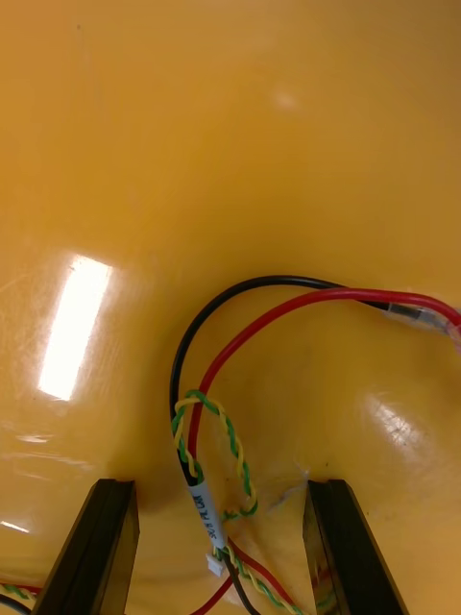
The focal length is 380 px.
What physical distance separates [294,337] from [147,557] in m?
0.086

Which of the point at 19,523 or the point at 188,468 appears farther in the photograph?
the point at 19,523

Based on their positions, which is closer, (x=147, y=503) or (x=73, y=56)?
(x=73, y=56)

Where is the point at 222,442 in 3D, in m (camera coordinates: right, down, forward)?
(0.000, 0.034, 0.095)

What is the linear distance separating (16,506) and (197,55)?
0.122 meters

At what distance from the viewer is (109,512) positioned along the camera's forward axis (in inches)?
3.60

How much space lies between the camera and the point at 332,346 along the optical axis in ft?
0.272

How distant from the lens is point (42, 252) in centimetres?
7.7

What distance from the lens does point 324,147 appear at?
2.64 inches

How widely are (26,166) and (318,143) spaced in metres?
0.054

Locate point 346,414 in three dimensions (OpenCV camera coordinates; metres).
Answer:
(0.030, 0.026, 0.090)

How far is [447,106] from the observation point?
6.4 cm

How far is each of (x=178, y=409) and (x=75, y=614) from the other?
42mm

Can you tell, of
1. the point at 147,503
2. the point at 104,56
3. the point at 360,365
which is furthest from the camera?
the point at 147,503

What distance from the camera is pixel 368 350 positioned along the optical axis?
0.272 ft

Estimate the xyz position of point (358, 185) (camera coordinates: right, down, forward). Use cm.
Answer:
(2.5, -2.2, 6.9)

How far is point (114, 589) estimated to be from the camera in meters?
0.084

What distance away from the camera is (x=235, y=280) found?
78mm

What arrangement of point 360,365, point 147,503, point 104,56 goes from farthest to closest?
1. point 147,503
2. point 360,365
3. point 104,56

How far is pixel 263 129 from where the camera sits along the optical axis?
6.6 cm

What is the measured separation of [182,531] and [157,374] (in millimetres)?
54

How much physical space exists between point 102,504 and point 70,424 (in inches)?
0.84

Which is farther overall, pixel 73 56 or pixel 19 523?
pixel 19 523
